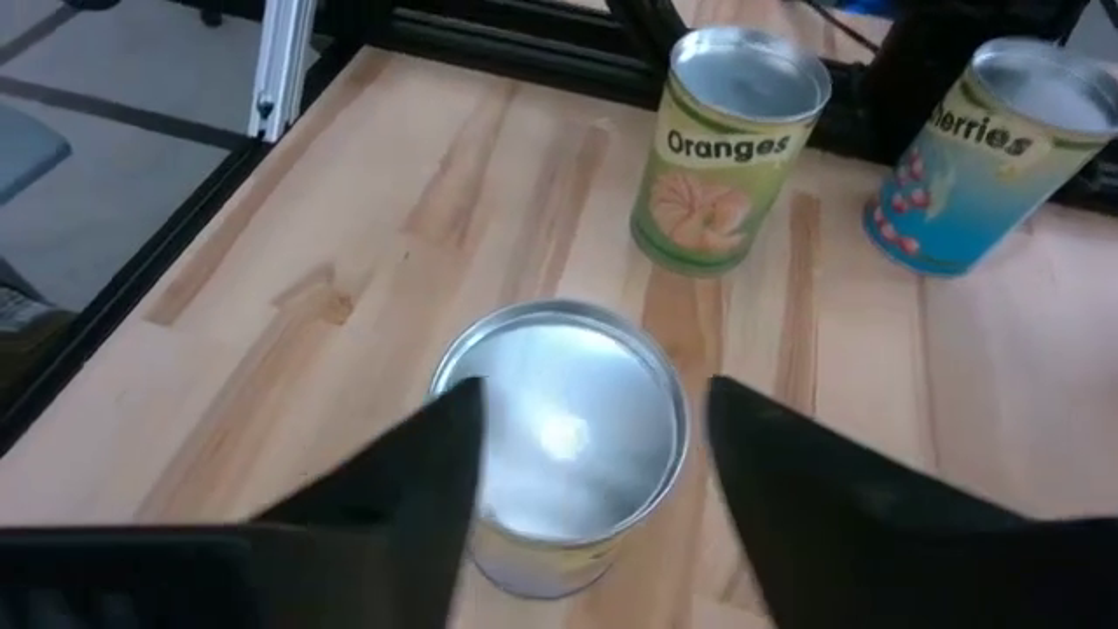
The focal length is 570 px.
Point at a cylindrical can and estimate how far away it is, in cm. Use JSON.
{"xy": [1022, 121], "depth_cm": 24.0}
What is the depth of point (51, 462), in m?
0.224
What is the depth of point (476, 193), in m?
0.323
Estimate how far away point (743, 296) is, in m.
0.295
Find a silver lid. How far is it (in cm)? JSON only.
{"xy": [743, 69], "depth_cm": 24.1}
